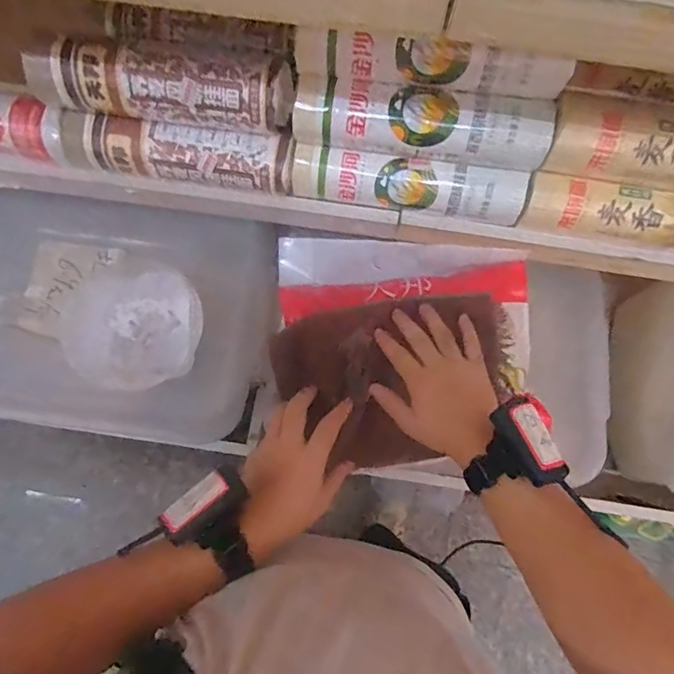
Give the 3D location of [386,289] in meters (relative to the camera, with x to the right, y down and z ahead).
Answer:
(0.058, -0.055, 0.551)

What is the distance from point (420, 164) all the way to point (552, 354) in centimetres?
31.8

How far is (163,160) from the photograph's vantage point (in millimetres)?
495

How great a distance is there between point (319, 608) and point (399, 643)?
0.062m

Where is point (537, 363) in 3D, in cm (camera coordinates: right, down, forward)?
(27.0, 3.6, 63.0)

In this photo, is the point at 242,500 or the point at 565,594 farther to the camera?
the point at 242,500

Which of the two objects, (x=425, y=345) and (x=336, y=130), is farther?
(x=425, y=345)

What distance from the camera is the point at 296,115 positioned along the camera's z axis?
457 mm

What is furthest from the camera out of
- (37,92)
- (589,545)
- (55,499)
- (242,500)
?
(55,499)

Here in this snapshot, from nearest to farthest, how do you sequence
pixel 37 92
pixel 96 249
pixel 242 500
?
pixel 242 500 → pixel 37 92 → pixel 96 249

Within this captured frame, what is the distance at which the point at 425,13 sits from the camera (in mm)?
277

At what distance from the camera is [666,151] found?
422mm

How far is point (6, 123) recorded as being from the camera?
502mm

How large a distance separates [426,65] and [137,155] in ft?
1.000

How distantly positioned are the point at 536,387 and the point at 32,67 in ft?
2.160

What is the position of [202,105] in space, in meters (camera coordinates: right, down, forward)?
(-0.125, -0.214, 0.443)

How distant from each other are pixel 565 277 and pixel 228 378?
46.2 cm

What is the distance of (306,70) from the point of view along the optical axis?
434mm

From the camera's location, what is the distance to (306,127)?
46.9 centimetres

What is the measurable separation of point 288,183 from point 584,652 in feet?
1.568

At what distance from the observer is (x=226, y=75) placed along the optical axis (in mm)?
426

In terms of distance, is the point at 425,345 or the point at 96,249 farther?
the point at 96,249

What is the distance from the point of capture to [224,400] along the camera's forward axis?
0.587 m
